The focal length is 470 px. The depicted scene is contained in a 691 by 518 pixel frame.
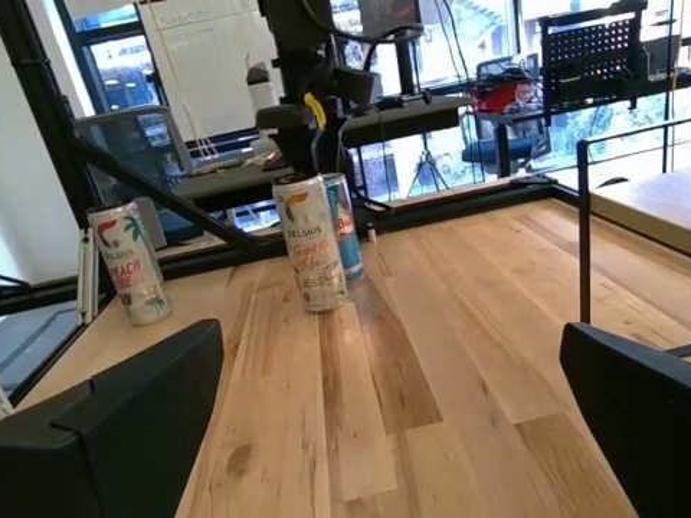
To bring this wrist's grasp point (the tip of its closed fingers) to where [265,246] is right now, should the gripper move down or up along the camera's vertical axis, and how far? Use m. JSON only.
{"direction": "up", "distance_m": 0.039}

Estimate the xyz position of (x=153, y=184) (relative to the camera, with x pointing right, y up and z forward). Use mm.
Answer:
(-297, 115, 731)

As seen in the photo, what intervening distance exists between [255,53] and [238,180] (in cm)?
241.0

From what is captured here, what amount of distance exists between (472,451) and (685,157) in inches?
140.01

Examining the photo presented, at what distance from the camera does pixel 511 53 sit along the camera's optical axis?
335.4 centimetres

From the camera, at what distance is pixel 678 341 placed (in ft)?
1.202

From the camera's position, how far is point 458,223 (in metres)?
0.753

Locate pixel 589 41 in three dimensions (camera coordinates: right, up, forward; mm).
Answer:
(1170, 1046, 2182)

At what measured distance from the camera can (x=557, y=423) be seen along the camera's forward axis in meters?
0.316

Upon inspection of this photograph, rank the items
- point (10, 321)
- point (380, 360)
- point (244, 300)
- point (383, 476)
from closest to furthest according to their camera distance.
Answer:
1. point (383, 476)
2. point (380, 360)
3. point (244, 300)
4. point (10, 321)

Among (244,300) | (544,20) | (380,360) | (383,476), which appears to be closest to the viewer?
(383,476)

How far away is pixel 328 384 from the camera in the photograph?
413 millimetres

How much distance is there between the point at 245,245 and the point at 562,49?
2.092 m

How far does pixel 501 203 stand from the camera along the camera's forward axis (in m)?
0.783

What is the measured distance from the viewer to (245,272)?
28.71 inches

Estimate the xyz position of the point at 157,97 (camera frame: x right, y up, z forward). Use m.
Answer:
(-1.373, 1.187, 3.446)

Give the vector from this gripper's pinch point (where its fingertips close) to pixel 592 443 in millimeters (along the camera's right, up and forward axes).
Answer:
(145, -101, 184)

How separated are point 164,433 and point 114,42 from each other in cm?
408.9

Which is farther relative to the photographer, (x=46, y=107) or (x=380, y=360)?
(x=46, y=107)

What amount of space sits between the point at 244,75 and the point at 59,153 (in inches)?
112.23

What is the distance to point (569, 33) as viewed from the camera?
215.8cm

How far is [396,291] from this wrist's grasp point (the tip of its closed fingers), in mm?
455

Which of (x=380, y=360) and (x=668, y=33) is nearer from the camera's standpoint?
(x=380, y=360)

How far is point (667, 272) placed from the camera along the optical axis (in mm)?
470

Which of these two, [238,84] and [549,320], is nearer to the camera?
[549,320]

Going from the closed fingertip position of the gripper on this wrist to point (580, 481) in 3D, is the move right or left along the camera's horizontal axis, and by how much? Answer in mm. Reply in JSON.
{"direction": "right", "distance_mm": 125}

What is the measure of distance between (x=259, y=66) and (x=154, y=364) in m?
1.635
